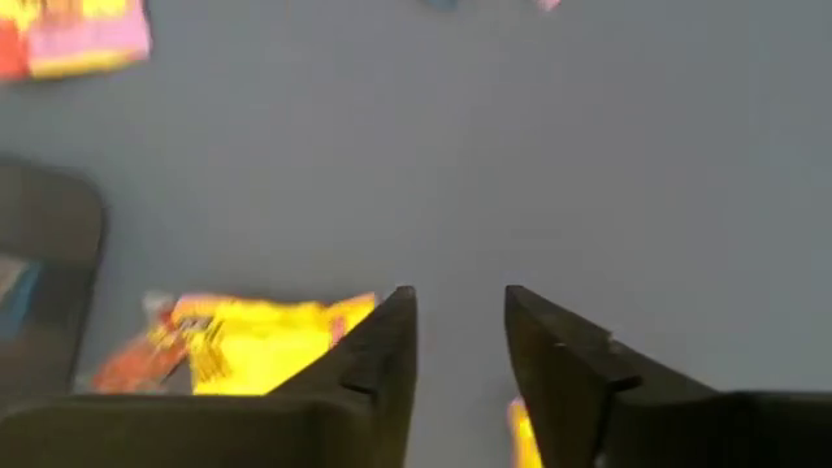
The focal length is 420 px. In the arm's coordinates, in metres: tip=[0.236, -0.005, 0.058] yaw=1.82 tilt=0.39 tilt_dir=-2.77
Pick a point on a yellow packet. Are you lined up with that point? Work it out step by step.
Yellow packet: pixel (252, 345)
Spot straight below the gripper: (452, 291)
Offset right in the image: about -0.078 m
Offset up in the image: about -0.020 m
Image right, in the arm's axes = (cos(yaw), sin(yaw)) = (cos(1.82), sin(1.82)) = (-0.247, 0.969)
Image up, in the arm's axes = (-sin(yaw), cos(yaw)) = (-0.969, -0.247)
Move = offset right * image right + offset up * image up = -0.078 * (-0.247, 0.969) + (-0.020) * (-0.969, -0.247) = (0.039, -0.071) m
Goal = tip + move = (0.236, -0.005) + (0.039, -0.071) = (0.275, -0.076) m
Length of the move = sqrt(0.039^2 + (-0.071)^2) = 0.081 m
Lined up (within 0.02 m)? 0.081 >= 0.02, so no
